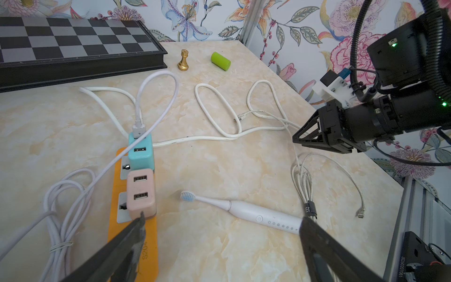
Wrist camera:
Relative to the gripper, the pink adapter at (x=141, y=193) is on the left.
To reach the teal adapter at (x=141, y=154), the hand has to go left.
In this image, the depth of the pink adapter at (x=141, y=193) is roughly 0.161 metres.
Along where the gripper points, the separation between its tips and the teal adapter at (x=141, y=154) is 0.092 metres.
